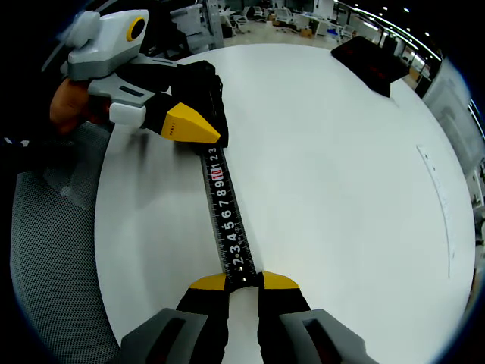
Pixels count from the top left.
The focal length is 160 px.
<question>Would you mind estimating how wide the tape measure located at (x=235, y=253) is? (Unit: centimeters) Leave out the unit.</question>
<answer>2.1</answer>
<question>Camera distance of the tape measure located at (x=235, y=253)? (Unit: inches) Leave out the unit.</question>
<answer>4.3</answer>
